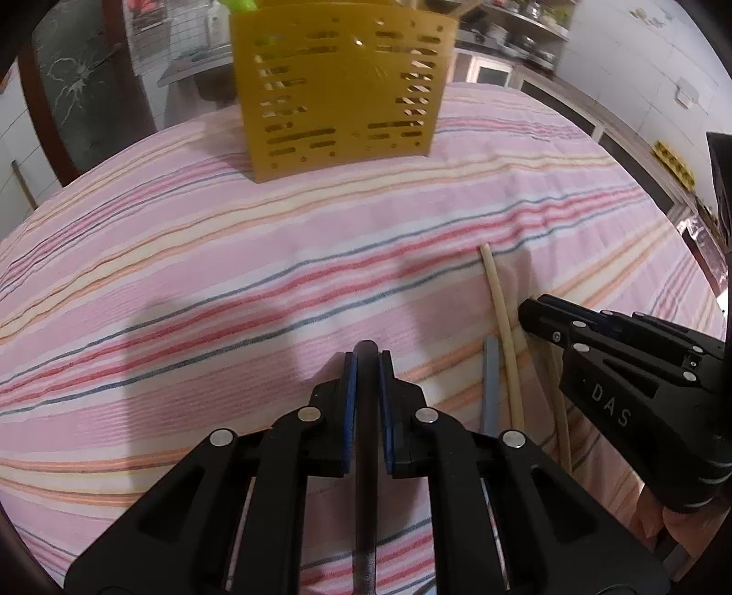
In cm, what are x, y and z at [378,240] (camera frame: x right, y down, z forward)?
(0.7, -3.0, 16.3)

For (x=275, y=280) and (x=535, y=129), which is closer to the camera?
(x=275, y=280)

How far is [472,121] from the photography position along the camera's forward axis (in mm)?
267

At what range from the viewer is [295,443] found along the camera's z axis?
6.2 cm

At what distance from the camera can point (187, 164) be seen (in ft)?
0.64

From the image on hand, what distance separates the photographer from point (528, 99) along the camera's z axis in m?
0.38

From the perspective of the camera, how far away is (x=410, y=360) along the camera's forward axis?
12.8cm

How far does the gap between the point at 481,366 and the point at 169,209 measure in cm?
22.9

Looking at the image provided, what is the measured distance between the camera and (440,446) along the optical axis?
0.200 feet

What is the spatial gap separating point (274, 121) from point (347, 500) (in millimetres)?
214

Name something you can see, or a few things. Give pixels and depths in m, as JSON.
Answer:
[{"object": "yellow caddy", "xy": [341, 87], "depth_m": 0.151}, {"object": "blue-grey handle", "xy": [491, 385], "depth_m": 0.122}, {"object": "dark utensil handle", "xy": [366, 458], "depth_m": 0.090}, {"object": "pale chopstick", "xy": [501, 321], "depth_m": 0.141}, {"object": "striped table", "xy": [229, 275], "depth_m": 0.144}]

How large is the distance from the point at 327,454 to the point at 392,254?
11.7cm

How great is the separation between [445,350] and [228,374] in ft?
0.34

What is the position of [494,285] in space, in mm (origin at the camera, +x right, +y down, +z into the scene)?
(75, -4, 152)

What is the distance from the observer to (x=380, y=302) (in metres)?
0.14

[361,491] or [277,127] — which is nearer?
[361,491]

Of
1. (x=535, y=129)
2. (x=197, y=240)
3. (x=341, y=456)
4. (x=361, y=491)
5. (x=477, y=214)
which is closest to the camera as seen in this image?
(x=341, y=456)

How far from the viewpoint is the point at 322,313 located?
13.7 centimetres
